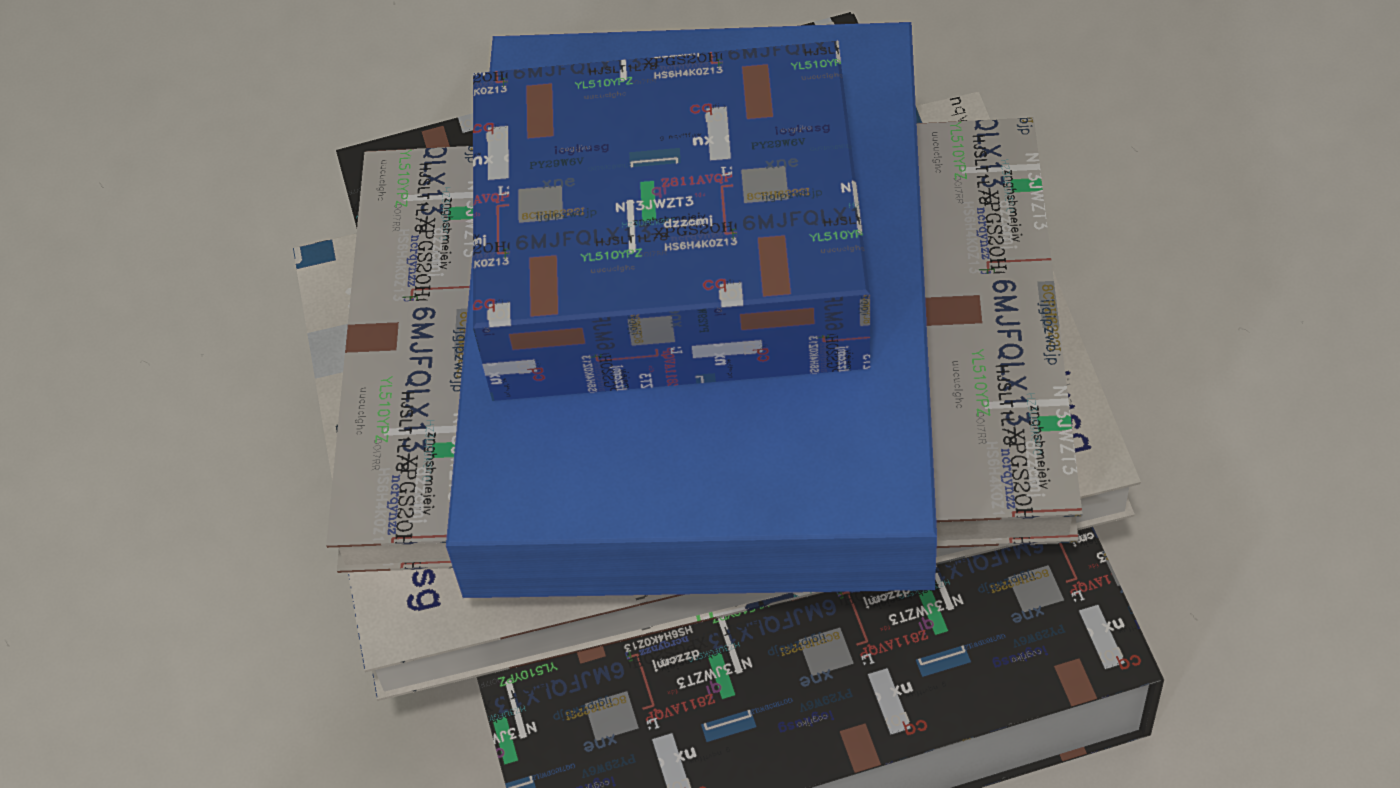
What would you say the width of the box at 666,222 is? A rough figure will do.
around 9 cm
